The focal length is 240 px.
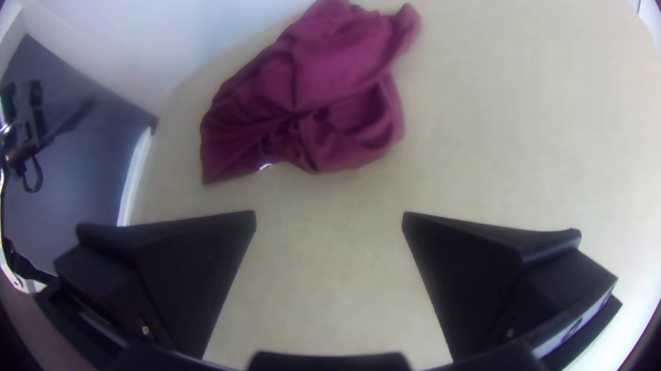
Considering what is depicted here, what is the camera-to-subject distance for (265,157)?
259 mm

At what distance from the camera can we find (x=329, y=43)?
0.219 m

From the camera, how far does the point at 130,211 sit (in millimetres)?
596

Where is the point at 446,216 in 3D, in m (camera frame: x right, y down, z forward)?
(0.082, 0.024, 0.156)

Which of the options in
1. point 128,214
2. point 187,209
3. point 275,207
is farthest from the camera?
point 128,214

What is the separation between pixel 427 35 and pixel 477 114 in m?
0.110

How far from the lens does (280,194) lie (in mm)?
245

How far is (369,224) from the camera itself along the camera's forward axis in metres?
0.187

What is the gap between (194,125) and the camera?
432 millimetres

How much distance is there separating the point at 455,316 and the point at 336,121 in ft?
0.630

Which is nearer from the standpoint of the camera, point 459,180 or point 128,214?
point 459,180

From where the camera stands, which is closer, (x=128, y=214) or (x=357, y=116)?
(x=357, y=116)

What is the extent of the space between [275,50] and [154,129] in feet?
2.332

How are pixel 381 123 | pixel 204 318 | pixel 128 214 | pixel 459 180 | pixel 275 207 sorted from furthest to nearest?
pixel 128 214 > pixel 275 207 > pixel 381 123 > pixel 459 180 > pixel 204 318

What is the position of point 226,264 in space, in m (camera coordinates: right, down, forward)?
(-0.039, 0.031, 0.082)

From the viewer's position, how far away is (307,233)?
8.44 inches

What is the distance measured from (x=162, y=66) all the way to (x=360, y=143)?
3.230 ft

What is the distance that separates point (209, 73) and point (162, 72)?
52.1cm

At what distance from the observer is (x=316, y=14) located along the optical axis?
25.5 centimetres

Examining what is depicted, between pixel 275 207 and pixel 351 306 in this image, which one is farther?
pixel 275 207

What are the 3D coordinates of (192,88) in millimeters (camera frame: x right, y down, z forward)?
(-382, -257, 540)

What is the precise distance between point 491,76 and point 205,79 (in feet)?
1.959

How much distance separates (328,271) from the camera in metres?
0.194
